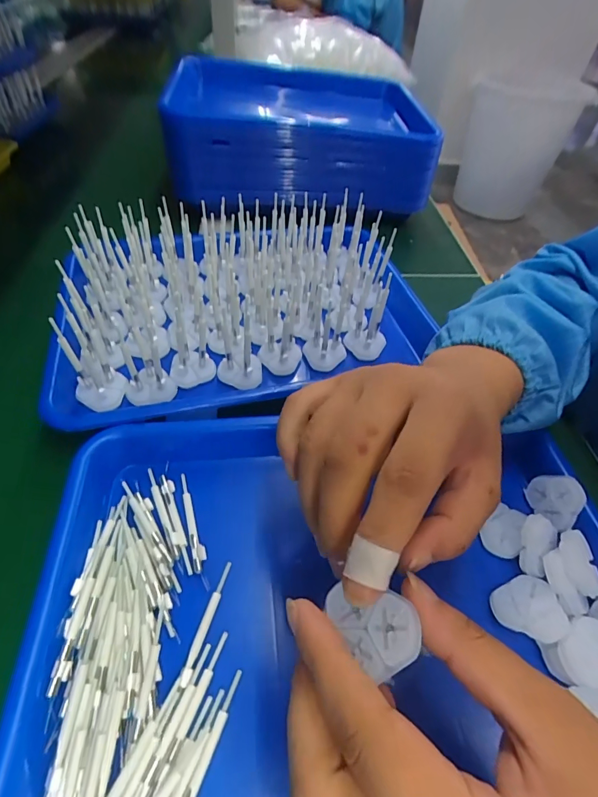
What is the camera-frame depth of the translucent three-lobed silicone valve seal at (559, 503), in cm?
27.8
